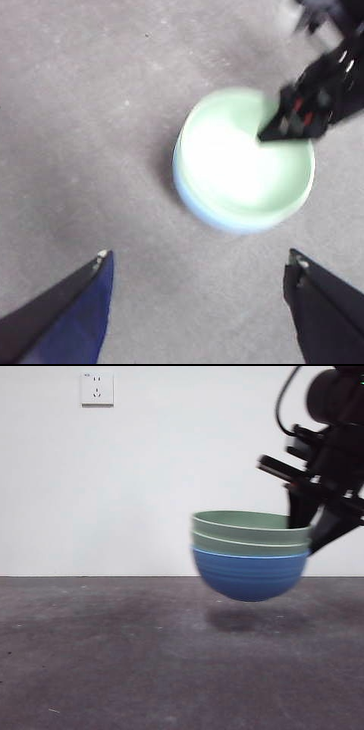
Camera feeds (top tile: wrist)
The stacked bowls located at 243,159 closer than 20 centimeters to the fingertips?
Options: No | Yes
No

